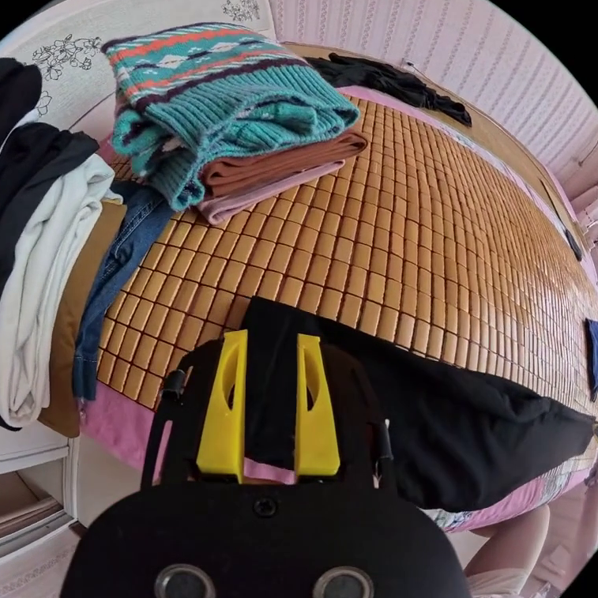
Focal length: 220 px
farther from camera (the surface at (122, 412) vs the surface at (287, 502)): surface at (122, 412)
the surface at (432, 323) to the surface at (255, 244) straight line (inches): 10.6
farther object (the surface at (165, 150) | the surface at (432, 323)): surface at (432, 323)
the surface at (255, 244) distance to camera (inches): 11.8
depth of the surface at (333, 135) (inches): 9.9
